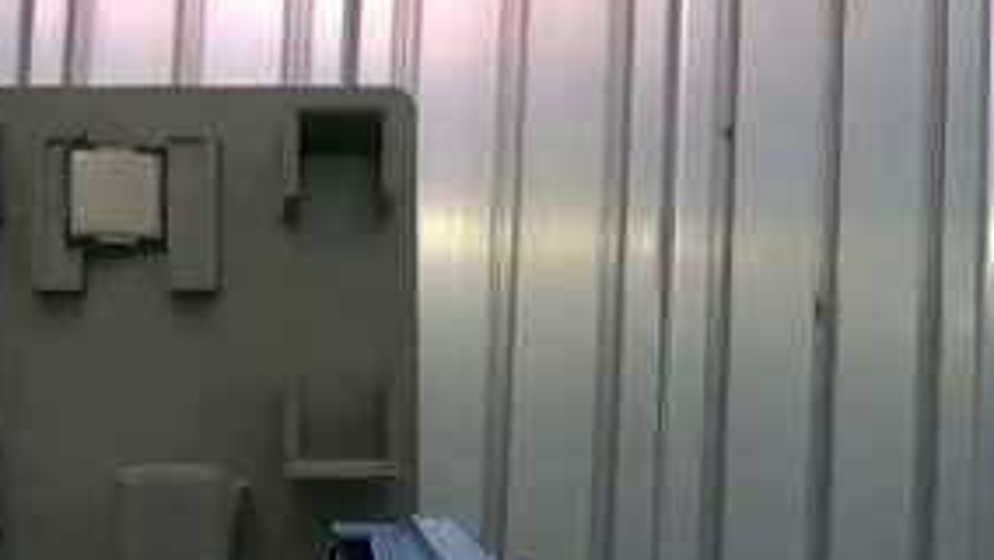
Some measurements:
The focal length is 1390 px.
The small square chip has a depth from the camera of 19.2 in.
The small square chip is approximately 1.3 in in width.
